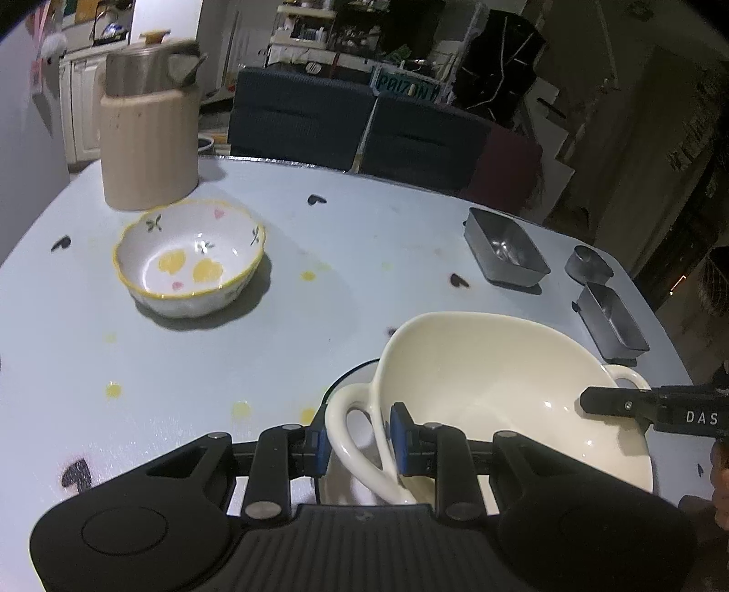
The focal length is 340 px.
### Answer this for the image: the spot at (121, 386) closer to the camera than the spot at (240, 130)?
yep

### Give the depth of the spot at (334, 489) relative to the camera. [centimeters]
21.3

### At what distance from the camera does the spot at (229, 534) appear? [centimeters]
5.1

### Estimate how far from the lens the spot at (635, 187) is. [centimeters]
183.5

